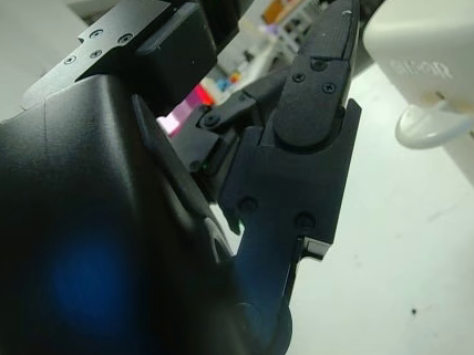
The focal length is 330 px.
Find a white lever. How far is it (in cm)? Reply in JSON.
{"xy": [432, 127], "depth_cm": 13.8}
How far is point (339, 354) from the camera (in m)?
0.258
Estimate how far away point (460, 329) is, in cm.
20.8
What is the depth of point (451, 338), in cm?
20.8
